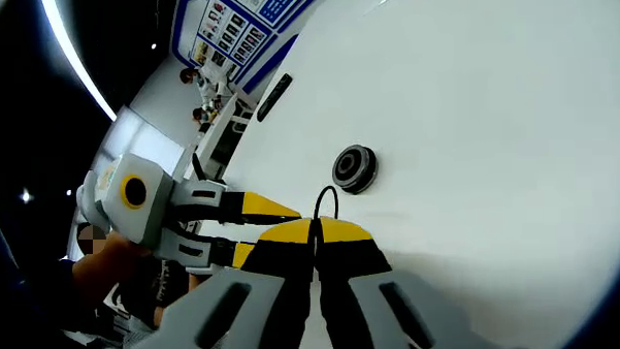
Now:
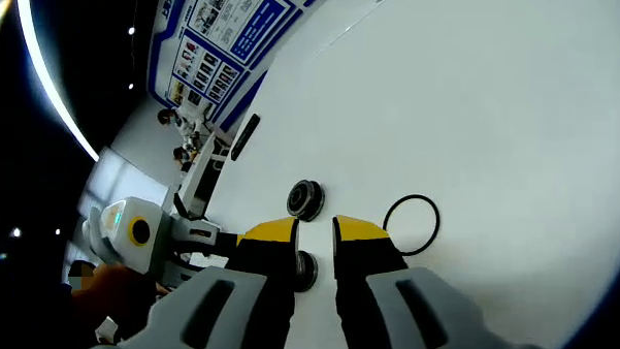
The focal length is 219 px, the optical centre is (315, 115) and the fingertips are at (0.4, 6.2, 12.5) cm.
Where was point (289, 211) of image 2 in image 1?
[335, 180]
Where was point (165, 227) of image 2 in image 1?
[166, 190]
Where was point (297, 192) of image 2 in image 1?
[348, 158]
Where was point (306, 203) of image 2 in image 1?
[360, 172]
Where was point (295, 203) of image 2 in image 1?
[345, 172]
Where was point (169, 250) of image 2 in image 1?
[170, 217]
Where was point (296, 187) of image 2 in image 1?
[346, 152]
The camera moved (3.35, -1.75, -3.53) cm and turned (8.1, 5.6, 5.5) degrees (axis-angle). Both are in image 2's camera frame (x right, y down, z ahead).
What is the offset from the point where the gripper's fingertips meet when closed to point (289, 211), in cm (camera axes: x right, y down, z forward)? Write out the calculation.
Match in image 1: (335, 180)
Lens distortion: too large to triangulate
Estimated depth ≈ 21.2 cm
Right of the camera ≈ -2.7 cm
Down from the camera ≈ 10.0 cm
From the fingertips = (right, down, depth) - fingertips = (-2.7, 10.0, 21.2) - (0.4, 6.2, 12.5) = (-3.1, 3.8, 8.7) cm
Between the fingers? no
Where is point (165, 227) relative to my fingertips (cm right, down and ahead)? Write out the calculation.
Match in image 1: (166, 190)
Lens distortion: too large to triangulate
Estimated depth ≈ 15.6 cm
Right of the camera ≈ -14.7 cm
Down from the camera ≈ 11.0 cm
From the fingertips = (right, down, depth) - fingertips = (-14.7, 11.0, 15.6) - (0.4, 6.2, 12.5) = (-15.1, 4.8, 3.1) cm
Between the fingers? no
